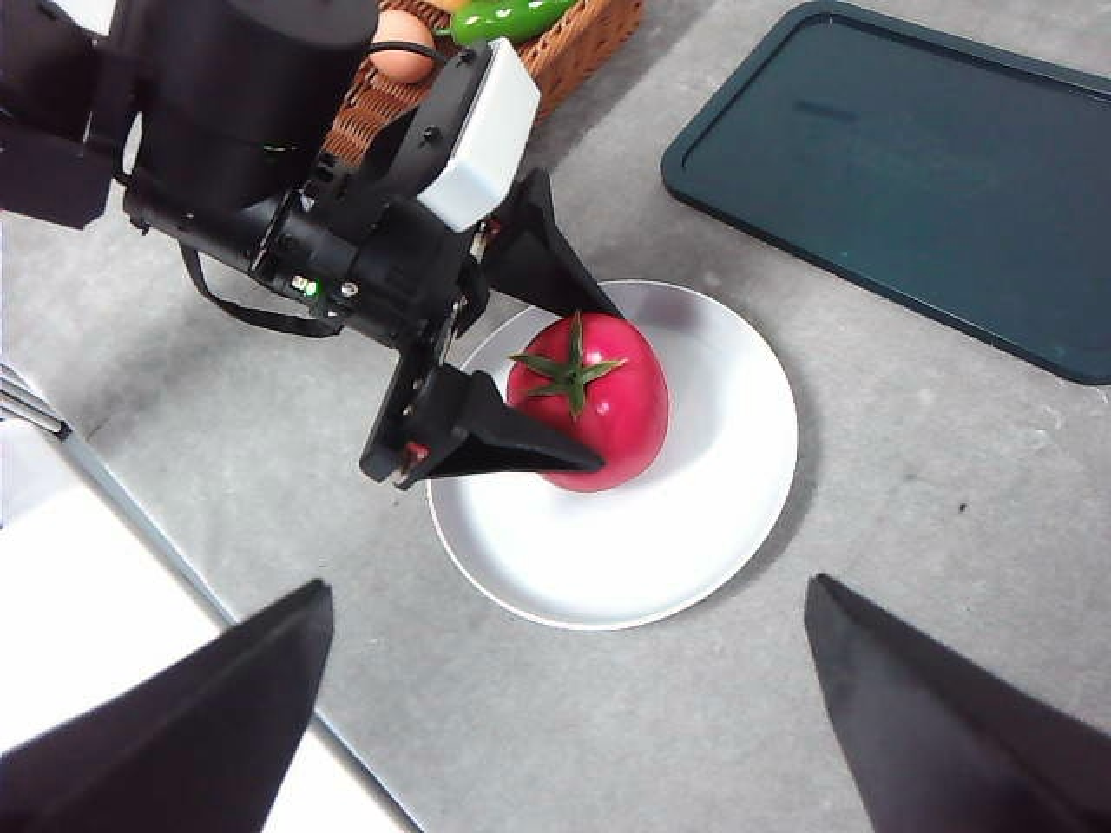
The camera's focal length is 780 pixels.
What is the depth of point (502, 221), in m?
0.322
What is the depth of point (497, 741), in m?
0.352
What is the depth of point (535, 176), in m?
0.324
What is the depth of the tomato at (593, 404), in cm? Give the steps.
Actual size ~ 7.7 cm
Edge pixels: (554, 322), (630, 478)
Apparent size = sqrt((630 - 554)**2 + (478 - 322)**2) = 174 px
Depth = focal length * actual size / apparent size = 780 * 7.7 / 174 = 34.5 cm
